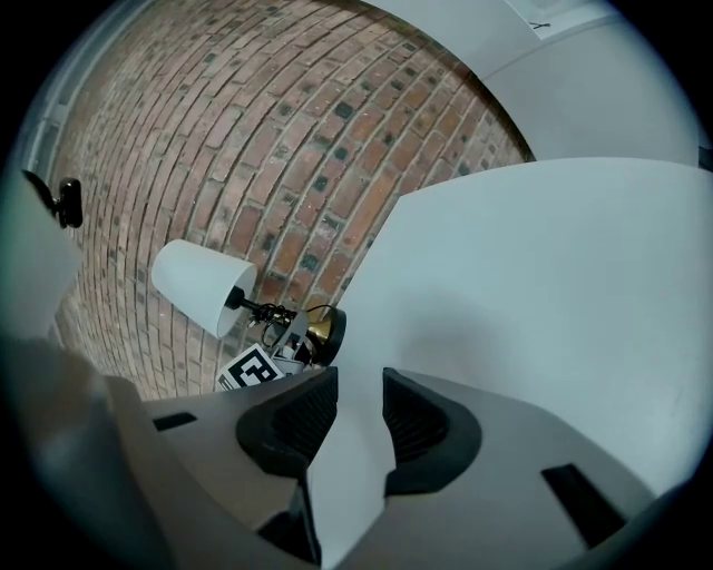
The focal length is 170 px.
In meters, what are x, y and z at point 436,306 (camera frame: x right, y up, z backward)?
(0.079, -0.023, -0.164)

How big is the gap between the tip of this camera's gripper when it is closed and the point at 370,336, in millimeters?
144

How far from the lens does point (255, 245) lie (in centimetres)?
35.6

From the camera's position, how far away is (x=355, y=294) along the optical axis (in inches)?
14.48

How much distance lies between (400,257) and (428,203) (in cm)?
10.8

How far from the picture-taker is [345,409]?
0.21 metres

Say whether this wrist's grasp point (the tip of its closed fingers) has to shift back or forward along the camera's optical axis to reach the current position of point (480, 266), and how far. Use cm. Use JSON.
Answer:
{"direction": "forward", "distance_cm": 2.7}

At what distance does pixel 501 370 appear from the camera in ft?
0.28

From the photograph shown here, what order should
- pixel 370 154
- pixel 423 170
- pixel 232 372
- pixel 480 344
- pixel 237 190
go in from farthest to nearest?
pixel 423 170 > pixel 370 154 > pixel 237 190 > pixel 232 372 > pixel 480 344

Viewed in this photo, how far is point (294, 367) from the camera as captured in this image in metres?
0.26

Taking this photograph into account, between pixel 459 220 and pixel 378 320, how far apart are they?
0.17 meters

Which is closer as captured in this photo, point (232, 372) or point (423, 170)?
point (232, 372)

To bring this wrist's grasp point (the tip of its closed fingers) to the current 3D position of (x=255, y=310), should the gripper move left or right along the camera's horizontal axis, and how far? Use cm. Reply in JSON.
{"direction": "left", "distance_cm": 19.7}

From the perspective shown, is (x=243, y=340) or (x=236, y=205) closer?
(x=236, y=205)

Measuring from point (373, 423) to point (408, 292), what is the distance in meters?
0.17

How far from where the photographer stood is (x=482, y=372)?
96 millimetres

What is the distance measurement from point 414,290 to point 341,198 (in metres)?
0.29

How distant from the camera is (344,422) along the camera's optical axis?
0.20 meters

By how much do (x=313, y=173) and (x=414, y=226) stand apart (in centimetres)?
26.0

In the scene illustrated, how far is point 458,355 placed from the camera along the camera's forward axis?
0.12 meters

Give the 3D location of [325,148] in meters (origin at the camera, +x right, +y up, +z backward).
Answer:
(-0.076, 0.313, -0.320)

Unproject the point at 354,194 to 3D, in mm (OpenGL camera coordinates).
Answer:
(-10, 215, -370)

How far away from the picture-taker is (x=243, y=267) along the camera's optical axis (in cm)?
25.7

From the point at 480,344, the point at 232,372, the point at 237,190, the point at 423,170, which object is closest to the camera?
the point at 480,344

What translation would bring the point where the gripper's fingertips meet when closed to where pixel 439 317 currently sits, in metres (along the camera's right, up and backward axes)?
(0.086, 0.021, -0.048)

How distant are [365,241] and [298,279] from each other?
196 mm

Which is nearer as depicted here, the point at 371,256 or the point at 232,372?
the point at 232,372
